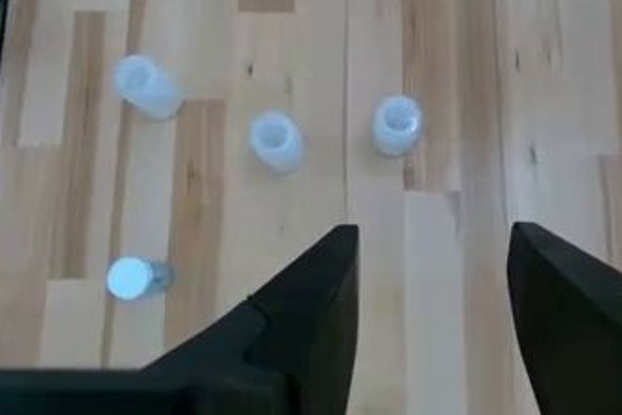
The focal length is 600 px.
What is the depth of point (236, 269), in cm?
45.1
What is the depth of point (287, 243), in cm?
45.6
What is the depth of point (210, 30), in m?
0.488
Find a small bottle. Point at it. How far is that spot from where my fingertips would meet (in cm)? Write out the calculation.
Where the fingertips would meet: at (435, 256), depth: about 10.9 cm
Small bottle: at (274, 136), depth: about 41.9 cm
Ahead = object depth - fingertip depth = 41.9 - 10.9 = 31.0 cm
Right of the fingertips: about -8.2 cm
Down from the fingertips: about -3.1 cm
Total distance = sqrt(ahead^2 + right^2 + down^2) = sqrt(31.0^2 + (-8.2)^2 + (-3.1)^2) = 32.2 cm
